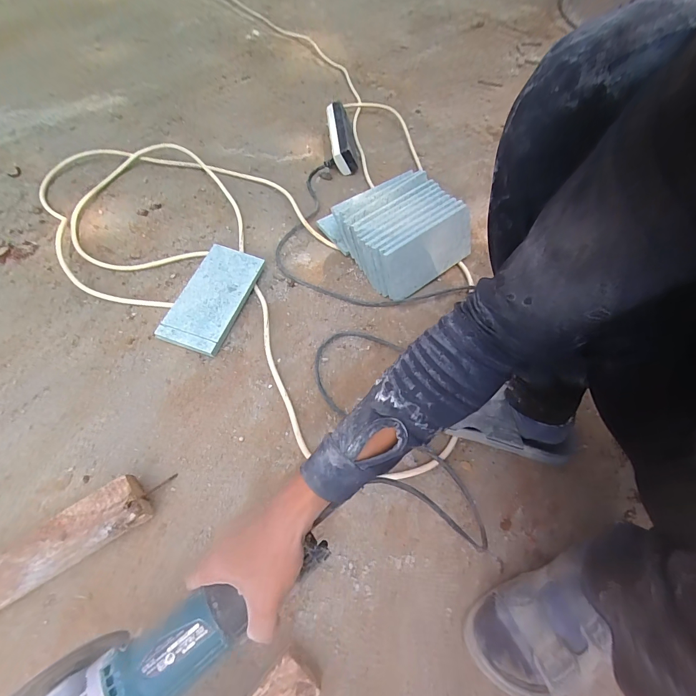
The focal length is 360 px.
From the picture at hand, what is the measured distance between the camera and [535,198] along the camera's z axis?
27.3 cm

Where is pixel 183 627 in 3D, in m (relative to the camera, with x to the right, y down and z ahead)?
(-0.135, 0.229, 0.293)

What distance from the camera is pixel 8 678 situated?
0.388m

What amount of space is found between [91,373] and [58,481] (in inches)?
6.37

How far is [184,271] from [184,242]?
0.075 m

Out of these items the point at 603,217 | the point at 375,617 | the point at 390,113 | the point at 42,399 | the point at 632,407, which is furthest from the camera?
the point at 390,113

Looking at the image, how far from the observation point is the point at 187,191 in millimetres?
771

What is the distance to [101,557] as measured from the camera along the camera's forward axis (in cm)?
44.2

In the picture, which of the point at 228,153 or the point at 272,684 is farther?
the point at 228,153

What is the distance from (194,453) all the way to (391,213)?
51.3cm

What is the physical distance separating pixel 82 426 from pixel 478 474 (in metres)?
0.582

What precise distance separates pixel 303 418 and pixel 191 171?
0.636 metres

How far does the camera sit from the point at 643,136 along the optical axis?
6.89 inches

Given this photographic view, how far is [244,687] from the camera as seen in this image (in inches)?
15.29

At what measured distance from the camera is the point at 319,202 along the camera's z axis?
2.593 feet

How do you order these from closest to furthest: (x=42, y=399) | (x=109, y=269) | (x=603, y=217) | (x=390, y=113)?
(x=603, y=217), (x=42, y=399), (x=109, y=269), (x=390, y=113)

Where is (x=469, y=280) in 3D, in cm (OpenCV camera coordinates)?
(23.8, -13.3, 70.2)

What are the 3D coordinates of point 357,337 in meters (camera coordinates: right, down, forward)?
(0.016, -0.019, 0.619)

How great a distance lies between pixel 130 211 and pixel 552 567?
0.934 meters

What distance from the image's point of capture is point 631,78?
0.641 feet

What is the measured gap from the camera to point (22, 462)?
19.35 inches

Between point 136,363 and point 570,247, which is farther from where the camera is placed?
point 136,363

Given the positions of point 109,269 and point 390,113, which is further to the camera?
point 390,113
